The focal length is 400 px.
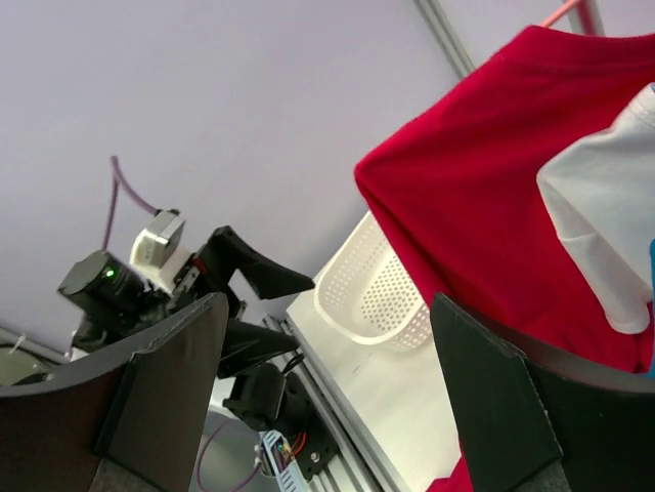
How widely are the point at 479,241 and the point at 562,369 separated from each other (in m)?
0.264

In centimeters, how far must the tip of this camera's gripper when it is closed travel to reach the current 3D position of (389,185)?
17.2

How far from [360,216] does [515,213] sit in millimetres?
641

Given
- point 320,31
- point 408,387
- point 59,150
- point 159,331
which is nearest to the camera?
point 159,331

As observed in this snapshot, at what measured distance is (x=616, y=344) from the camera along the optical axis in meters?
0.393

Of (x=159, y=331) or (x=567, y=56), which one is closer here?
(x=159, y=331)

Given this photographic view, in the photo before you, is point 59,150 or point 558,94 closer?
point 558,94

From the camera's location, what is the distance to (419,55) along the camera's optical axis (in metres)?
0.865

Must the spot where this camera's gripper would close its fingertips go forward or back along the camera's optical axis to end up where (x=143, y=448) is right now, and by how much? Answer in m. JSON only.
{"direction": "back", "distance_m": 0.063}

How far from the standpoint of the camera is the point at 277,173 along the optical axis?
0.827 metres

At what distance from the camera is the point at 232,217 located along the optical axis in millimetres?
819

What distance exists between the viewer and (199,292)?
1.362 ft

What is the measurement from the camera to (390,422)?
1.873 feet

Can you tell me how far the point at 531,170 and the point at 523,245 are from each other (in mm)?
74

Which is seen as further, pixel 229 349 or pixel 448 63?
pixel 448 63

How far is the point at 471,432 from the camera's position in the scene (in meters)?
0.111

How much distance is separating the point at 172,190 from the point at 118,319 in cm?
42.3

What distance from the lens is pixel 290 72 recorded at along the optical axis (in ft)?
2.511

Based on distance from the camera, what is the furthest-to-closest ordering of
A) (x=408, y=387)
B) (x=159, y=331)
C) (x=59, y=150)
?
(x=59, y=150)
(x=408, y=387)
(x=159, y=331)

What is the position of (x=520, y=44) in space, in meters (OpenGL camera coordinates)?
(0.103, 0.113, -0.217)

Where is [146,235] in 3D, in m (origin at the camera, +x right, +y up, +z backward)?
(-0.170, 0.014, -0.368)

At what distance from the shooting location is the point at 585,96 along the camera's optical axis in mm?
232

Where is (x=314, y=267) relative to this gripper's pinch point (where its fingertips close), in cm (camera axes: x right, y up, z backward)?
(-3.8, -1.9, -79.3)

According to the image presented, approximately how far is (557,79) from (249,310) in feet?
2.637

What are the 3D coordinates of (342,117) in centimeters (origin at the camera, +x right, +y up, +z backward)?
(2.3, 27.9, -84.2)

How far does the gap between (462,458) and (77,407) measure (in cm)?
49.1

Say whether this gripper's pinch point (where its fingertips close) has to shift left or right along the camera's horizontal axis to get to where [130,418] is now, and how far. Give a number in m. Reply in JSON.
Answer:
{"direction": "left", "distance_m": 0.039}
